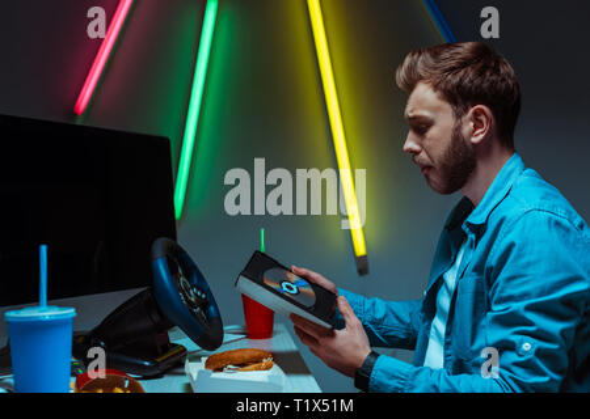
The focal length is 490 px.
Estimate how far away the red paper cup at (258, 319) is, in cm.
141.8
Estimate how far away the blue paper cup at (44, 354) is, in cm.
75.1
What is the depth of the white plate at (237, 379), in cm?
86.7
